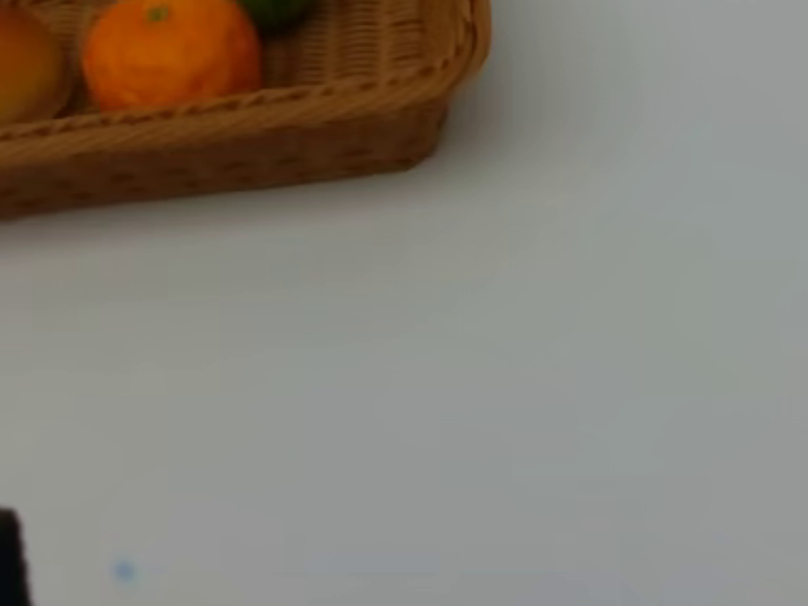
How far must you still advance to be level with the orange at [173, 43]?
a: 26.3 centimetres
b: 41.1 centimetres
b: 41.1 centimetres

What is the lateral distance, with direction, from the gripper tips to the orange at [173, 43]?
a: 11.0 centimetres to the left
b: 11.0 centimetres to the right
a: 11.0 centimetres to the left

